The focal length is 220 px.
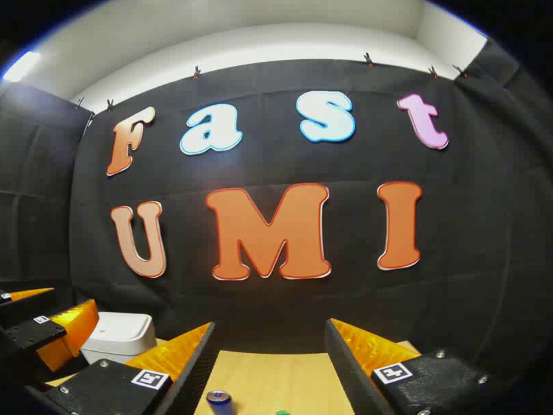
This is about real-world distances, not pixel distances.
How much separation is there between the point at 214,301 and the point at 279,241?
0.325 meters

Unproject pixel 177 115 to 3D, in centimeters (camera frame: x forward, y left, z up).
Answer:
(72.9, 37.7, 42.0)

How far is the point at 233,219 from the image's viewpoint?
64.0cm

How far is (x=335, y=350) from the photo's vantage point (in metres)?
0.102

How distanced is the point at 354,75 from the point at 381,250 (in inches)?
28.93

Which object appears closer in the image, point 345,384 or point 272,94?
point 345,384

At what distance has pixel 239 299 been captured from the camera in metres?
0.635

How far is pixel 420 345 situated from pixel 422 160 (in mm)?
792

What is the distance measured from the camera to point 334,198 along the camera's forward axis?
619 mm

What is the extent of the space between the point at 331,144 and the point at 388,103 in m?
0.325

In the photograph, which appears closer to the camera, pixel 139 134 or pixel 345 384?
pixel 345 384

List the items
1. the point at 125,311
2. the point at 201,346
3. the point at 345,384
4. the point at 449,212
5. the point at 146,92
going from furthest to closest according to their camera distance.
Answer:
the point at 146,92, the point at 125,311, the point at 449,212, the point at 201,346, the point at 345,384

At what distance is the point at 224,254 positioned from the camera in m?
0.638

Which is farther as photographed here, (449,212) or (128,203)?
(128,203)

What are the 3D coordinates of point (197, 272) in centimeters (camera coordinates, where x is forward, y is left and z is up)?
(65.1, 25.8, -23.8)

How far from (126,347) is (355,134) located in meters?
0.919

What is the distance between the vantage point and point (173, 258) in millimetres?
658

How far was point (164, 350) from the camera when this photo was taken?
0.285ft

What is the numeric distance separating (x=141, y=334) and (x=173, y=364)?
0.463 metres

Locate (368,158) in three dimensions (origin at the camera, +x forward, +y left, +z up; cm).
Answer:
(62.3, -28.5, 17.5)

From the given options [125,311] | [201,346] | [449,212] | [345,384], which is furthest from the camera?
[125,311]

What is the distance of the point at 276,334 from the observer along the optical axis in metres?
0.625

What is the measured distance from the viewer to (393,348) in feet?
0.267
